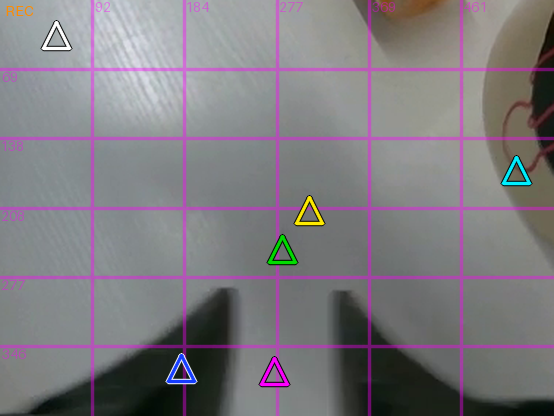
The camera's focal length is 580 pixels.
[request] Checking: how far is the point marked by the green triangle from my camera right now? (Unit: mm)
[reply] around 307 millimeters
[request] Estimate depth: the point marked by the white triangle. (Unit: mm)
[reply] around 316 millimeters
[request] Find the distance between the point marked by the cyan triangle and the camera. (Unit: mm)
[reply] around 307 millimeters
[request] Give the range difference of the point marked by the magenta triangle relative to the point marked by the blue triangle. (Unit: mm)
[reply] around 202 millimeters
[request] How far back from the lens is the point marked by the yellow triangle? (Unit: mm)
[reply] around 312 millimeters
